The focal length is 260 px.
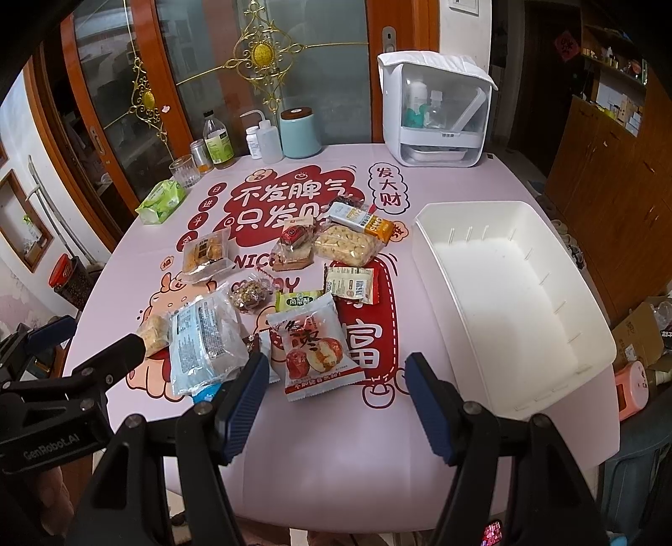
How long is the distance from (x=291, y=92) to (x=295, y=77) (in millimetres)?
51

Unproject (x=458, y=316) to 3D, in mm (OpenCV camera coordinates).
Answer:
(127, 28, 246)

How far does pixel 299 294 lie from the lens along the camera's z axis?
1.180 feet

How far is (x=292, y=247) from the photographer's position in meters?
0.390

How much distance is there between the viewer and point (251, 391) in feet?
0.312

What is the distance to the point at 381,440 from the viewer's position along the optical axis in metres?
0.252

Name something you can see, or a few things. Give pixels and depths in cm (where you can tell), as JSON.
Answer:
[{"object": "white bin", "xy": [588, 349]}, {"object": "pink tablecloth", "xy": [345, 445], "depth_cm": 25.2}, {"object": "red-and-white jujube packet", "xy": [315, 349], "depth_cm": 29.2}]

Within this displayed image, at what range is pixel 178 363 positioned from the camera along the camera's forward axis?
0.292 m

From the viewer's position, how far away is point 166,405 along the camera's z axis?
0.926 feet

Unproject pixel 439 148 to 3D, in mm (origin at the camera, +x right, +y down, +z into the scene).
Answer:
(245, -336, 515)

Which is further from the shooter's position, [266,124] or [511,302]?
[266,124]

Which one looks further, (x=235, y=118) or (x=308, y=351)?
(x=235, y=118)

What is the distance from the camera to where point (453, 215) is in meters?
0.362

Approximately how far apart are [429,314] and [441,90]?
0.498 metres

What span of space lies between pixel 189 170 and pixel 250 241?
442mm

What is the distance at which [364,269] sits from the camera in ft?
1.249

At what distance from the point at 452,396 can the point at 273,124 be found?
732 millimetres

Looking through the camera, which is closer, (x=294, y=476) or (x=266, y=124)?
(x=294, y=476)
